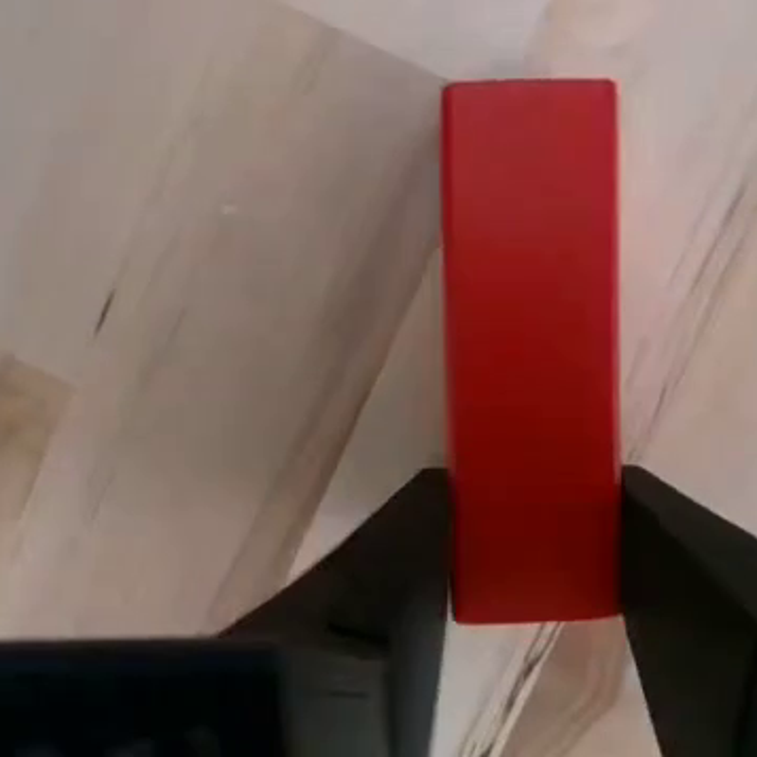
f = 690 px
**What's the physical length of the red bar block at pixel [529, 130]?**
72 millimeters.

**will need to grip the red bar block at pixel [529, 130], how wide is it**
23 millimeters.

